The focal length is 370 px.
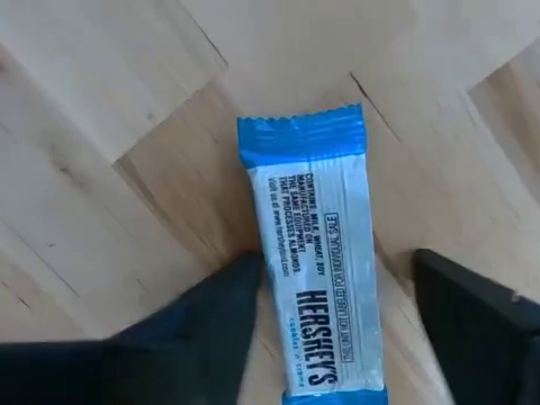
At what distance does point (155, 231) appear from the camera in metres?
0.103

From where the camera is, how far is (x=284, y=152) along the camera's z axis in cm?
8.6

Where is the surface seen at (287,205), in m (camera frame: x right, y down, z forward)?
(0.004, 0.001, 0.088)

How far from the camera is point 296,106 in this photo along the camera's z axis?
0.091 metres

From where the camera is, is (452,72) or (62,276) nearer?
(452,72)

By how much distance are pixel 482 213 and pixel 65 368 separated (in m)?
0.096

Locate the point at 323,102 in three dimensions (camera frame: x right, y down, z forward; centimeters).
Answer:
(1.4, -2.5, 9.0)

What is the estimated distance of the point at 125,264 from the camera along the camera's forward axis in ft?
0.350

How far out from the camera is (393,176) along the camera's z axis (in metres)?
0.093

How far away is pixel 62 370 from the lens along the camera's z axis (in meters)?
0.037

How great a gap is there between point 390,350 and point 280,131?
0.073 m

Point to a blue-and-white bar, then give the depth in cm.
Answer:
[316,287], 9.3 cm

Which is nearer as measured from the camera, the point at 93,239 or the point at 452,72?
the point at 452,72

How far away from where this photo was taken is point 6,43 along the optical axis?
94 millimetres

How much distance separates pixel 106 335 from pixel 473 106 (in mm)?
121

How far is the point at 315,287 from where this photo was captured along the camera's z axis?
3.65 inches

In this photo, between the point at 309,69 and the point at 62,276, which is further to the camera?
the point at 62,276

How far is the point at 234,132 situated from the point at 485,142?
0.211 ft
